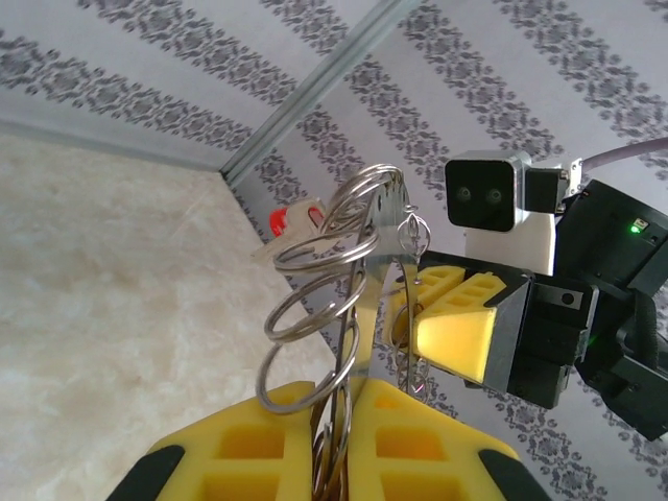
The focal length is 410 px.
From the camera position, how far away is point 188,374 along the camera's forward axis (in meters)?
0.479

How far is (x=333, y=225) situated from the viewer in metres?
0.103

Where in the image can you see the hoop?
(357, 252)

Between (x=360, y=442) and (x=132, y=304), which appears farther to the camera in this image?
(x=132, y=304)

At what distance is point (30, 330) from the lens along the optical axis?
0.375 m

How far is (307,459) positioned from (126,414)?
401mm

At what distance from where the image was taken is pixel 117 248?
1.688ft

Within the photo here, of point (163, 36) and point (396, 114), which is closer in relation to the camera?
point (163, 36)

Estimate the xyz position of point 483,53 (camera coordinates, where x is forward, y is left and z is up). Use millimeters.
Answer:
(691, -266, 340)

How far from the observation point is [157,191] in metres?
0.649

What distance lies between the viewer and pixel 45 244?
1.444 ft

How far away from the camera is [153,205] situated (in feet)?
2.039

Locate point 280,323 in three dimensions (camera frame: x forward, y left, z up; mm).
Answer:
(680, 77, -114)

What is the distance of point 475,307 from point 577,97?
61.7cm

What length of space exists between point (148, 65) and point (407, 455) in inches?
25.52

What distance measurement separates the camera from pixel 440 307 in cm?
18.9

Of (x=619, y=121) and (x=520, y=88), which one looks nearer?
(x=619, y=121)
